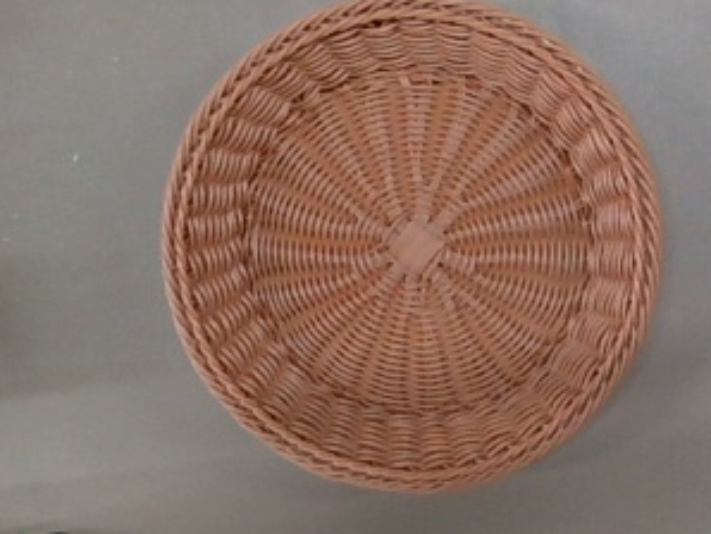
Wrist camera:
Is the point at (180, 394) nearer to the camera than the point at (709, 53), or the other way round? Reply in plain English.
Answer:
It looks like the point at (709, 53) is nearer.
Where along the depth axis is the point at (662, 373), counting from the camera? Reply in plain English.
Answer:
Roughly 0.576 m.
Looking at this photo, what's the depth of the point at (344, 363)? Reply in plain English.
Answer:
Around 0.600 m.
